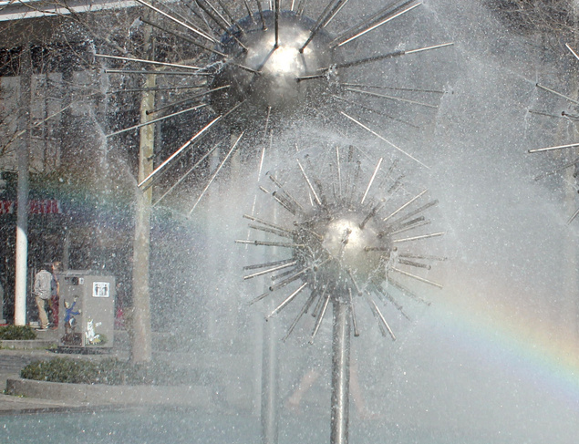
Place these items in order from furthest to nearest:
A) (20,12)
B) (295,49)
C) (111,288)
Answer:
(20,12)
(111,288)
(295,49)

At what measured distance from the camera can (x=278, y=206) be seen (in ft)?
24.6

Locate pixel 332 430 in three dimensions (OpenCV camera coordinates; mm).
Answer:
(202, 984, 6017)

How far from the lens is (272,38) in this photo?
6240 millimetres

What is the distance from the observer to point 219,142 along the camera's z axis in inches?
267

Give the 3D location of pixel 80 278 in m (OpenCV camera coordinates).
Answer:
(-3.88, 1.06, 24.25)

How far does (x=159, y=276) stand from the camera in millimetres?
31363

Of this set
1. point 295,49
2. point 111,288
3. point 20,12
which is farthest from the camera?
point 20,12

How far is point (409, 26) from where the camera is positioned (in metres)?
10.1

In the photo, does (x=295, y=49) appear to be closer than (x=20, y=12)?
Yes

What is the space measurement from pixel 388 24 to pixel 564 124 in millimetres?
2456

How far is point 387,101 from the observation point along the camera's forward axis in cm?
886

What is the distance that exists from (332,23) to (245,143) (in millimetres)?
2318

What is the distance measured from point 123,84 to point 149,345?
414 cm

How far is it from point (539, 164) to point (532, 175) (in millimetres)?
220

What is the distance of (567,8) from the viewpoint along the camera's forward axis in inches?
745

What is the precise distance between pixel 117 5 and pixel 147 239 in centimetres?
416

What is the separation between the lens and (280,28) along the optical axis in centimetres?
627

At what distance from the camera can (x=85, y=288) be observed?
24141 millimetres

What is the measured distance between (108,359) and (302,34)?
43.5ft

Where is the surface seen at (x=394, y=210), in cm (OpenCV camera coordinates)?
(54, -6, 662)

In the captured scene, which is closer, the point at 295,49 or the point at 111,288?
the point at 295,49
